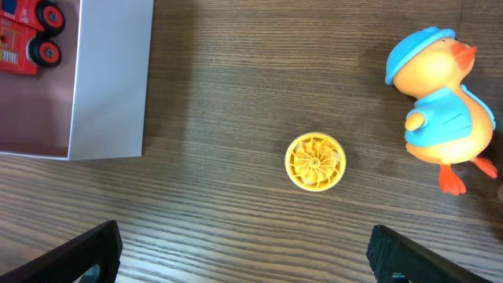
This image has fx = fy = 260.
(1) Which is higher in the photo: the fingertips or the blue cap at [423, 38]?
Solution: The blue cap at [423, 38]
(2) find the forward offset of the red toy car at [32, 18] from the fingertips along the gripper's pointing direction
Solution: 23.4 cm
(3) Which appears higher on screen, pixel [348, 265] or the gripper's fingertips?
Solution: The gripper's fingertips
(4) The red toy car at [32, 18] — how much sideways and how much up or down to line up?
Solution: 23.9 cm left, then 7.8 cm up
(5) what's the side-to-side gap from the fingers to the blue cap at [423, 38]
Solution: 12.8 cm right
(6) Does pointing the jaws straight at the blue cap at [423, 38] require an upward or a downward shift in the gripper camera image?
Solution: Up
